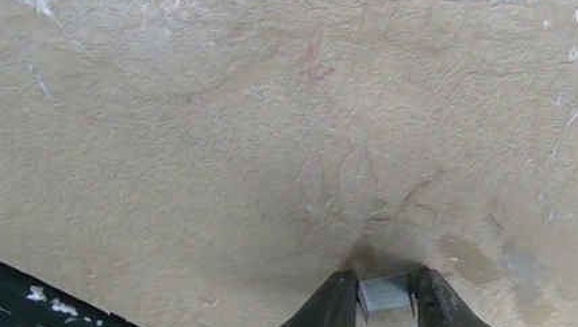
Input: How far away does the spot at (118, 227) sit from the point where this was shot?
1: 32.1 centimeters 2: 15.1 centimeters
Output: 2
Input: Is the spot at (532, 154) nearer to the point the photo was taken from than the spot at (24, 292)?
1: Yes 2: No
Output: 1
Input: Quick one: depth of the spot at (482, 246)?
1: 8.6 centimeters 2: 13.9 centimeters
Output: 2
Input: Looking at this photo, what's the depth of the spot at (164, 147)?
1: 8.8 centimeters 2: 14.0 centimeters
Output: 2
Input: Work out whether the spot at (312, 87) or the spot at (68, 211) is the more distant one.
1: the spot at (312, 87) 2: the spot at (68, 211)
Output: 2
